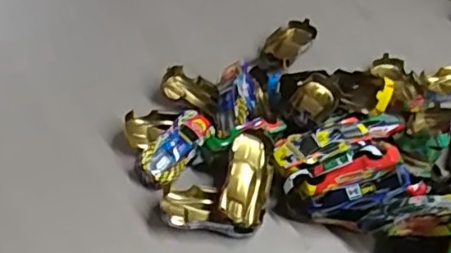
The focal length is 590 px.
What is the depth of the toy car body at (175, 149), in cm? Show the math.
Endpoints: (141, 182), (207, 117)
Physical size: about 6.1 cm
Size in the image = sqrt((207 - 141)^2 + (182 - 117)^2) = 93 px
Depth = focal length * physical size / size in the image = 590 * 6.1 / 93 = 38.7 cm
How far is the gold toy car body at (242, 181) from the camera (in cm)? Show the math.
Endpoints: (256, 133), (235, 227)
Physical size: about 6.1 cm
Size in the image = sqrt((256 - 235)^2 + (227 - 133)^2) = 96 px
Depth = focal length * physical size / size in the image = 590 * 6.1 / 96 = 37.5 cm
